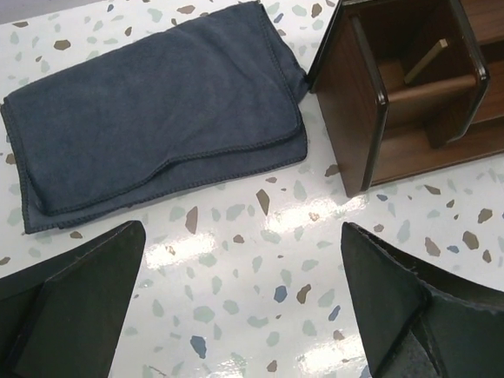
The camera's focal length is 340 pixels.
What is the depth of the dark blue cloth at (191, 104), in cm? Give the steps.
Real size ≈ 31.3 cm
Edges: (15, 154), (304, 73)
Size in the image = √((304 − 15)² + (154 − 73)²) = 300 px
Distance from the camera = focal length × real size / size in the image = 340 × 31.3 / 300 = 35.5 cm
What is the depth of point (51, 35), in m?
0.390
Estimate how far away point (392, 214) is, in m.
0.343
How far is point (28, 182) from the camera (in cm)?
33.6
